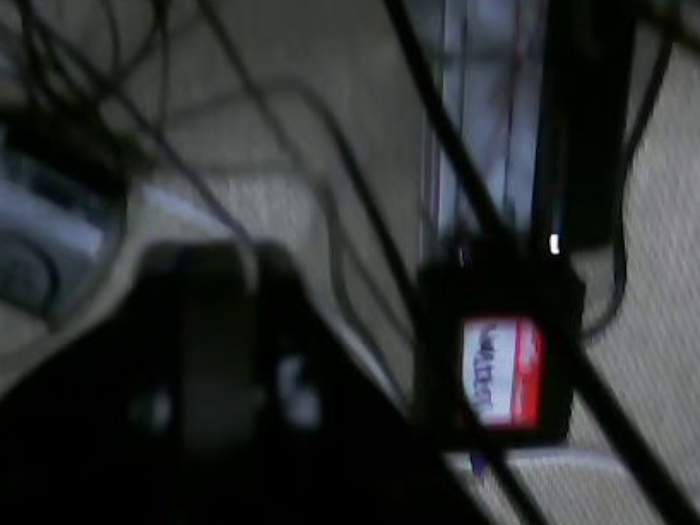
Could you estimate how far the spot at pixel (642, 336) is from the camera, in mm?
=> 741 mm.
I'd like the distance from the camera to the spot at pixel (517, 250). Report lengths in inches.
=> 23.4 in.
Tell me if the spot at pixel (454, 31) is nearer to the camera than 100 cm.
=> Yes.
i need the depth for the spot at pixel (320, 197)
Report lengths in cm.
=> 64.0 cm.
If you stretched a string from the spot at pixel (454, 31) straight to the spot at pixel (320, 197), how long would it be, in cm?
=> 14.8 cm.
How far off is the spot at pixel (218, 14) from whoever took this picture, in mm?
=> 588 mm.
